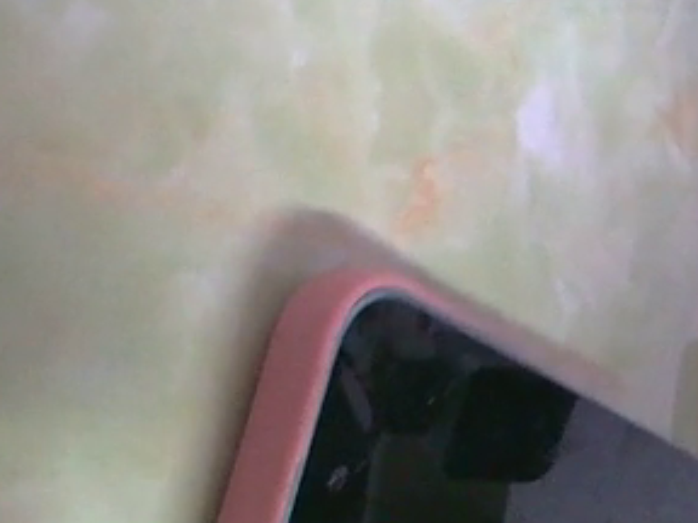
Could you tell me how far apart pixel (x=20, y=483) and pixel (x=248, y=519) really are, in m?
Answer: 0.03 m
Could you tell me how far apart pixel (x=461, y=308) and pixel (x=607, y=262) really are?
A) 0.06 m
B) 0.20 m
C) 0.09 m
D) 0.13 m
Answer: A) 0.06 m
Could you tell me how far apart pixel (x=422, y=417) and pixel (x=20, y=223) really are?
A) 0.06 m
B) 0.12 m
C) 0.04 m
Answer: A) 0.06 m
